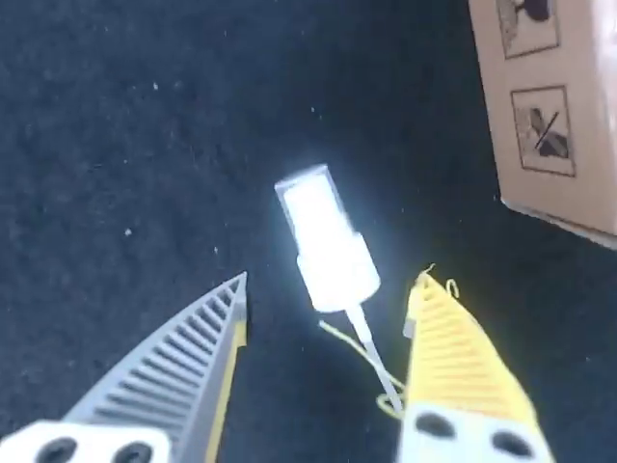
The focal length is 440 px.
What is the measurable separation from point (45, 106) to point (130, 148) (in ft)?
0.09

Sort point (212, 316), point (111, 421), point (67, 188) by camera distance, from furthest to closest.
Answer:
point (67, 188) → point (212, 316) → point (111, 421)

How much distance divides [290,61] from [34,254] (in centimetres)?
10.7

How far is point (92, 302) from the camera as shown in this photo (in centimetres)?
15.2

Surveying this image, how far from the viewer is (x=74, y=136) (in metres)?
0.14

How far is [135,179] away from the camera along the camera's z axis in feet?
0.48

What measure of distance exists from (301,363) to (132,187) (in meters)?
0.09

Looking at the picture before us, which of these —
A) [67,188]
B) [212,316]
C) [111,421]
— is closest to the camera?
[111,421]

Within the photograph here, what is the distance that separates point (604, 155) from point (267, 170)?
93 millimetres

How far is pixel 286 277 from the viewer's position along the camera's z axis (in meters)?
0.15

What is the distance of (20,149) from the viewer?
0.14 metres

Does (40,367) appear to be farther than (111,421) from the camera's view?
Yes

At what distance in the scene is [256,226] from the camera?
0.493 ft

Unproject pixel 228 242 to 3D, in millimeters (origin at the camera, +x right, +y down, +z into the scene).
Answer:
(-23, 6, 151)

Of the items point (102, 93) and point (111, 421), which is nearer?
point (111, 421)

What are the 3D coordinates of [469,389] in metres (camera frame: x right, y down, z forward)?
(0.033, 0.031, 0.084)

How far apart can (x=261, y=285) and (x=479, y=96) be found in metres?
0.10

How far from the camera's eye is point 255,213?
5.88 inches

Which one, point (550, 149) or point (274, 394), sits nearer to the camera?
point (550, 149)

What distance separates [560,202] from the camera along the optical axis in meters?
0.12

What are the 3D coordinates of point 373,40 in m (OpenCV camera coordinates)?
(0.025, -0.059, 0.141)

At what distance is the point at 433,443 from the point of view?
7.1 centimetres

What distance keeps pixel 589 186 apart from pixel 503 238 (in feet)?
0.17
